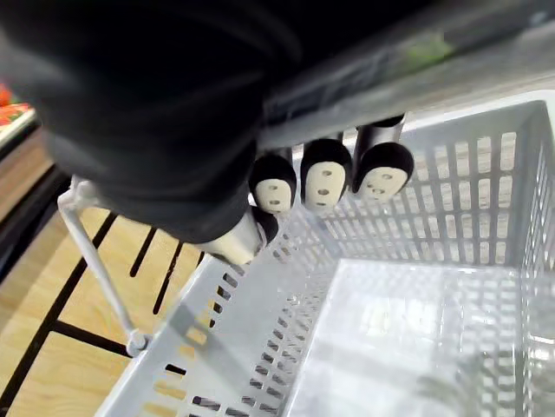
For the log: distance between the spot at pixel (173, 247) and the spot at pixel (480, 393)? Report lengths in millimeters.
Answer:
673 millimeters
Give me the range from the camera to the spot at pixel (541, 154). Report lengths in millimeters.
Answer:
168 millimeters
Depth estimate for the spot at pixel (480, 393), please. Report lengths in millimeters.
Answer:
239 millimeters
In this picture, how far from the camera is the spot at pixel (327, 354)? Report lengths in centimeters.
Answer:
32.0 centimeters
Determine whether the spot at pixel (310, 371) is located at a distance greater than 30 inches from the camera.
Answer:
No
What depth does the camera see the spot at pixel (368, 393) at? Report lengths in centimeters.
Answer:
27.6 centimeters
